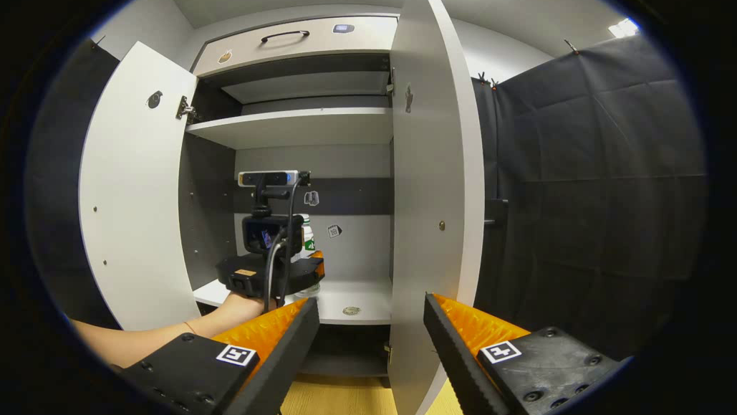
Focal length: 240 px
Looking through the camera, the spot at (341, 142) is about 63.5 centimeters away.
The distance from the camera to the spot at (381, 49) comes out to 36.6 centimeters.
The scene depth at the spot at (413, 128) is 25.2 centimeters.
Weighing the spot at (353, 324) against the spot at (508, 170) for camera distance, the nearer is the spot at (353, 324).
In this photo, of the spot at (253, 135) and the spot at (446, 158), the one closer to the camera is the spot at (446, 158).
